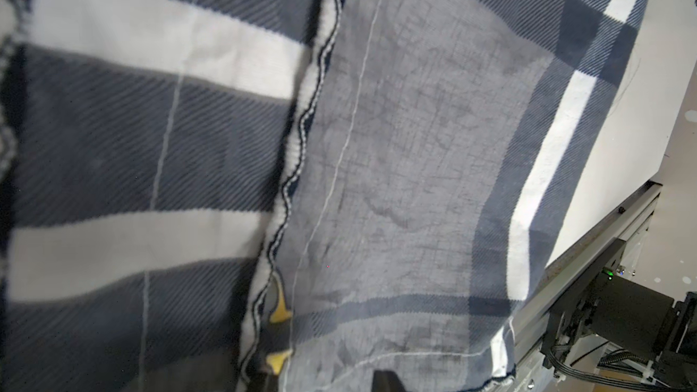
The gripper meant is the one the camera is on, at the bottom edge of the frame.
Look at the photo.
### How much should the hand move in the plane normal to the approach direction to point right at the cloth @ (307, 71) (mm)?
5 mm left and 71 mm up

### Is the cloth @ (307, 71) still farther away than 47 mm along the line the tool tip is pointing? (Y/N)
N

